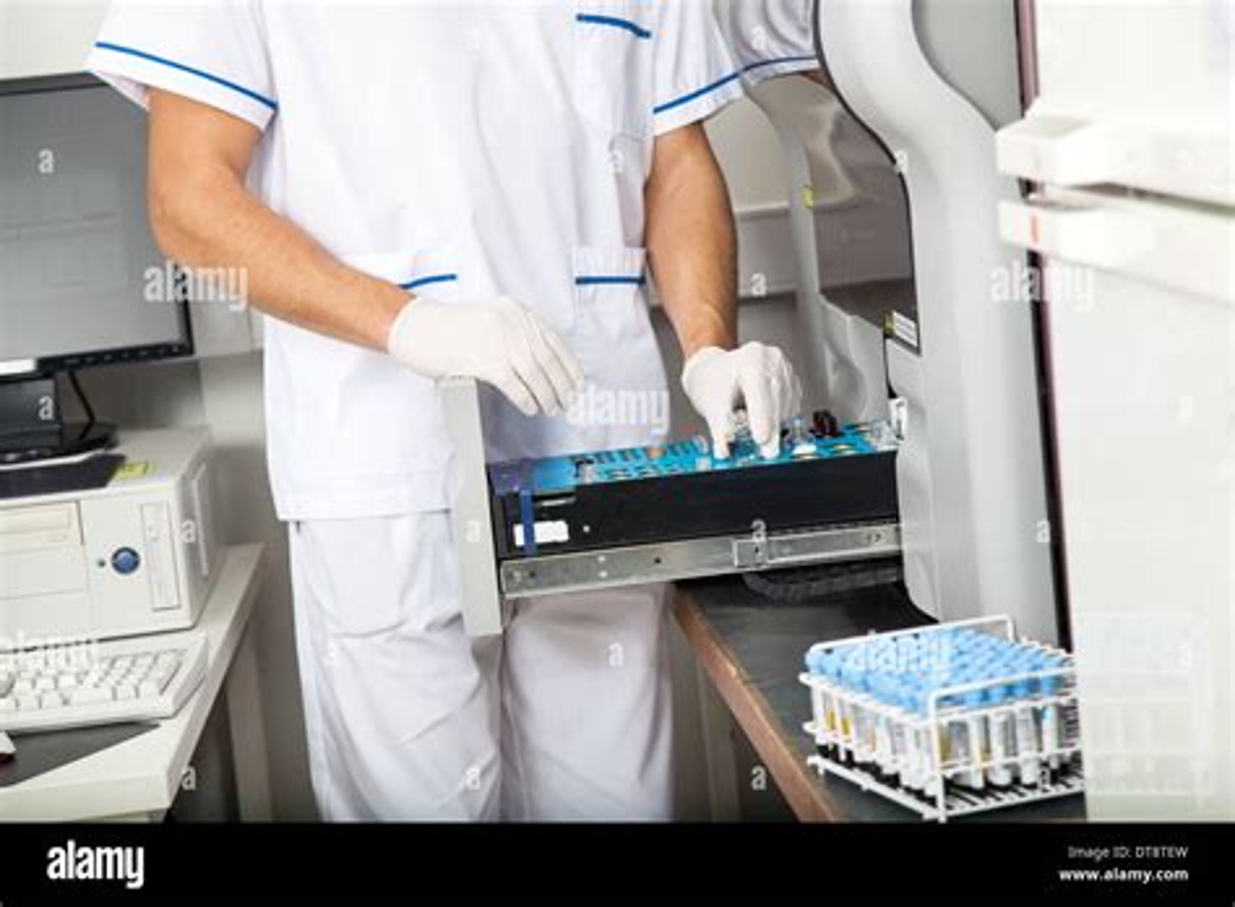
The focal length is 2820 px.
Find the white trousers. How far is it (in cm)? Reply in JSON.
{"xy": [470, 691], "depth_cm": 316.4}
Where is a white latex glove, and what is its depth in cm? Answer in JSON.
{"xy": [491, 350], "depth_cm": 296.0}
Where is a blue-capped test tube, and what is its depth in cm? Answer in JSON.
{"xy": [1027, 731], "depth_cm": 237.8}
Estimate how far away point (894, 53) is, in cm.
263.8
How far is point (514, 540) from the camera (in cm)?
286.7
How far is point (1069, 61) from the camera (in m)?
2.192
